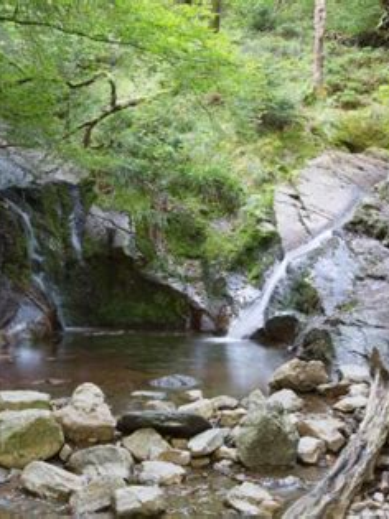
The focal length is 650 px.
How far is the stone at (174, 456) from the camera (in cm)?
467.6
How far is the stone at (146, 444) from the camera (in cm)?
485.0
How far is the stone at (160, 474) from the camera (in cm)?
440.2
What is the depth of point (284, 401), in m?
6.039
